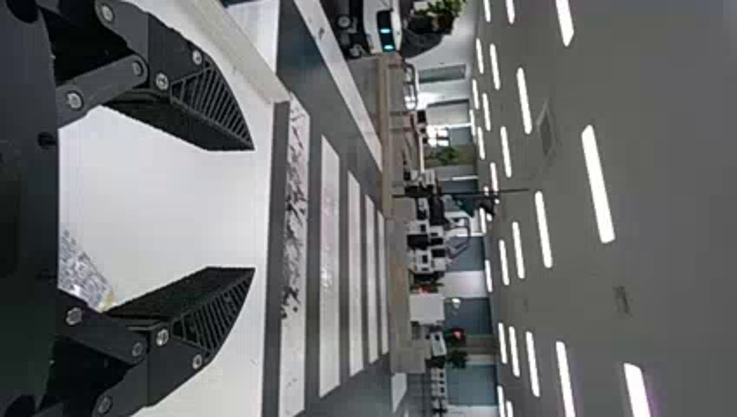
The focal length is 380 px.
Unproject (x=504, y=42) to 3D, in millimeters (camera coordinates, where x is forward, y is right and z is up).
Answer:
(8303, 2884, 3639)

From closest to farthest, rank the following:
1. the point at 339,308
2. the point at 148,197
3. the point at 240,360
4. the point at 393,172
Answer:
the point at 148,197 < the point at 240,360 < the point at 339,308 < the point at 393,172

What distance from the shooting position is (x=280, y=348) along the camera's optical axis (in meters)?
2.339

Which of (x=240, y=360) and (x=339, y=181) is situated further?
(x=339, y=181)

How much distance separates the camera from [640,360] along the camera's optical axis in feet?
10.951

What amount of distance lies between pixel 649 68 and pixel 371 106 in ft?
13.204

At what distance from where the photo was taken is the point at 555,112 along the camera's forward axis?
17.340ft

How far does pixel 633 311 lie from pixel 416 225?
20.174 ft

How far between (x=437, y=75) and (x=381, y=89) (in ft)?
22.305

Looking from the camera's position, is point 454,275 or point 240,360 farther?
point 454,275

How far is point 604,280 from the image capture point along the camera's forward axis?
13.174 feet

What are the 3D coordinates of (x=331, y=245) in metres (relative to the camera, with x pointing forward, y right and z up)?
(3.518, -0.403, -0.363)

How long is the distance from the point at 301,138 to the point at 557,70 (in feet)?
13.085

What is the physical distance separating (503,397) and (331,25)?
12256 millimetres

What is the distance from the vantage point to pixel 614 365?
12.757 ft

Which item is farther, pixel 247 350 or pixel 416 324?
pixel 416 324

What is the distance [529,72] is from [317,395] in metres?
6.138

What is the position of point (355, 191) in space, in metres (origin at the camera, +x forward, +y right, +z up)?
(4.642, -0.233, 0.183)

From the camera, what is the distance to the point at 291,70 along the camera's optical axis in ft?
9.408

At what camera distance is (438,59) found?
12965mm

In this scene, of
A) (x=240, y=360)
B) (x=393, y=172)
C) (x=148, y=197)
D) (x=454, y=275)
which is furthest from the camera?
(x=454, y=275)

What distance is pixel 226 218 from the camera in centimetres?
54.1

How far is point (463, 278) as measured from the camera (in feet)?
46.931
